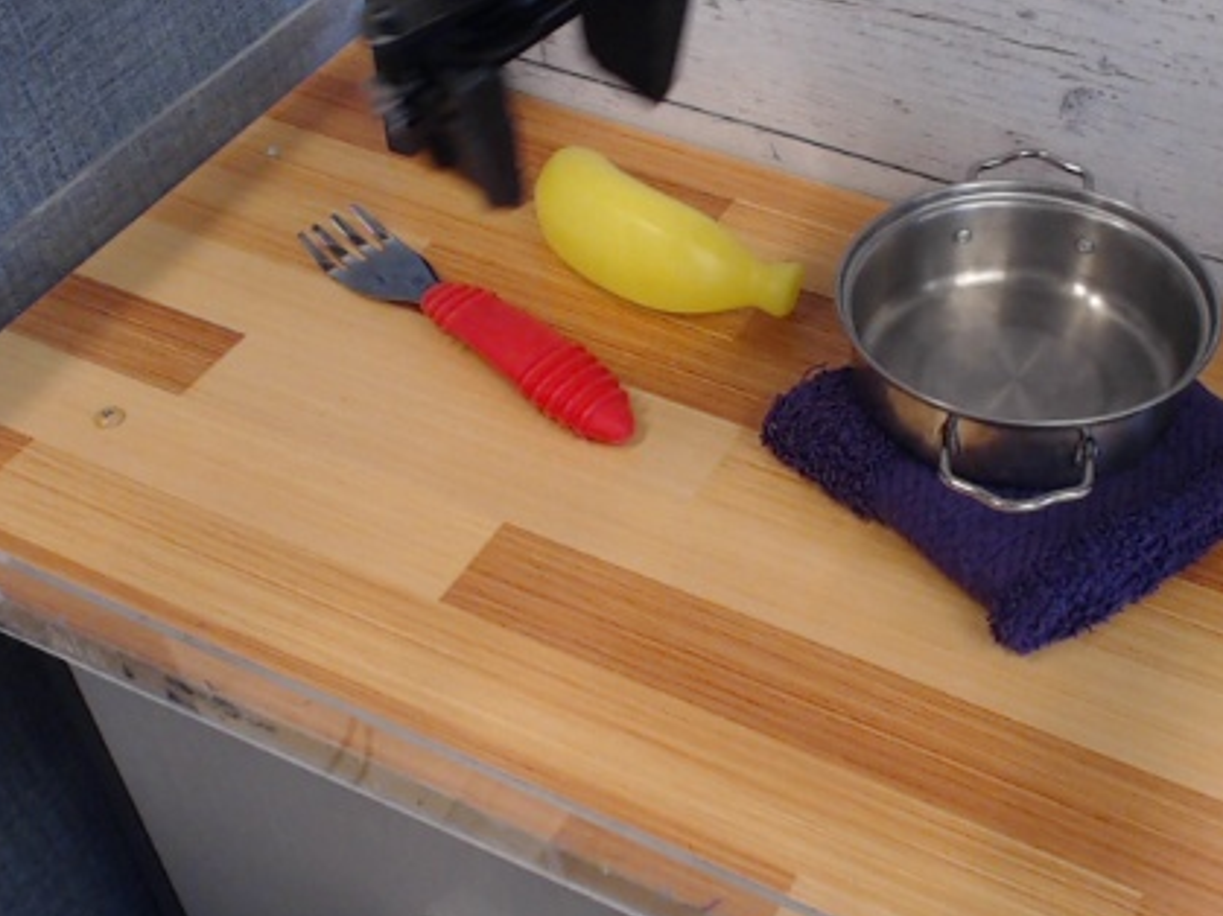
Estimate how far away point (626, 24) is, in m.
0.452
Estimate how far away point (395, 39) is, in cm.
38.0
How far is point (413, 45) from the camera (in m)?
0.395
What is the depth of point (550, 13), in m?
0.420
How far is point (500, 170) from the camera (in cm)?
42.6
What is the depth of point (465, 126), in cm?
40.5
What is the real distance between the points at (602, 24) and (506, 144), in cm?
5.7
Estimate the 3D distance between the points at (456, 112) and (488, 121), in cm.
1.0
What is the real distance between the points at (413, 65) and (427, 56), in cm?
0.9
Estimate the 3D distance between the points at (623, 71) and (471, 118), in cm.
7.4
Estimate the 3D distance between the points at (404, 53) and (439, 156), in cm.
5.3
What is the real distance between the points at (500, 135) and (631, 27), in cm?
5.6
